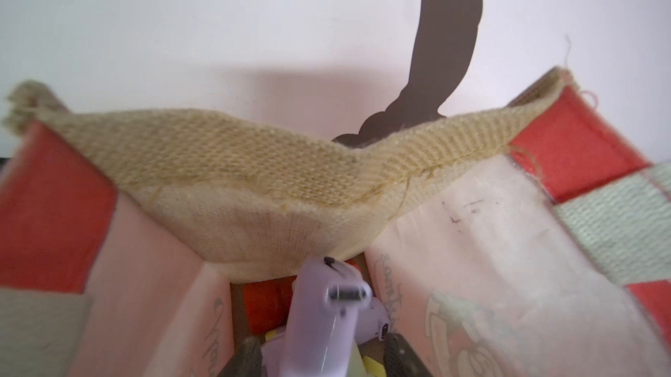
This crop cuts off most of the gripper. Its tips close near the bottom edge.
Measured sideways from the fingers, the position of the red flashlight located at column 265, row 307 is five centimetres left.
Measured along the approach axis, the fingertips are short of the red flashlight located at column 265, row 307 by ten centimetres.
